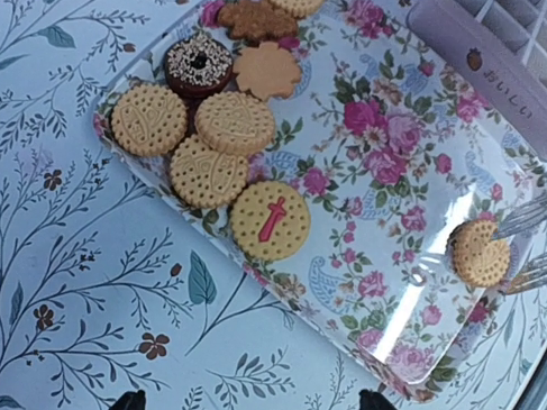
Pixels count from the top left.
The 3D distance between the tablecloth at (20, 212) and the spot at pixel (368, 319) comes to 24 cm.
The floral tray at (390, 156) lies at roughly 25 cm from the camera.
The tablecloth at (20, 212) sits 22 cm from the camera.
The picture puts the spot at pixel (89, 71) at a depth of 24 cm.
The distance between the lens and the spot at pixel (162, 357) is 22 cm.
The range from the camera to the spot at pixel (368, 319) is 23 cm.
